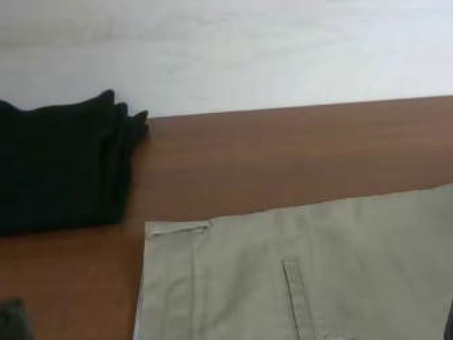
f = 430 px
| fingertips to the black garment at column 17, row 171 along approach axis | 35 cm |
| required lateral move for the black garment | Left |
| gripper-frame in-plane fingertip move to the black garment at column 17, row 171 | 25 cm left / 14 cm down |
